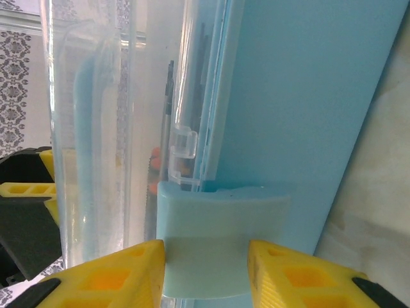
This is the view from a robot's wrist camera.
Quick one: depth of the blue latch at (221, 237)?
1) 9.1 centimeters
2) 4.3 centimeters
1
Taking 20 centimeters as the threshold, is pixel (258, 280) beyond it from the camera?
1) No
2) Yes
1
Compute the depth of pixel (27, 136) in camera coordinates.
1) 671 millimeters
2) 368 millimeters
1
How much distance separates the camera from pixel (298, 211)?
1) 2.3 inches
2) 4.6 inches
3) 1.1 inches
2
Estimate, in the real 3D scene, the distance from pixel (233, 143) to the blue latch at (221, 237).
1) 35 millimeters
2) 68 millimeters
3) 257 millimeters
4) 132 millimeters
1
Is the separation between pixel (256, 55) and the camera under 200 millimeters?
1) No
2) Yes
2
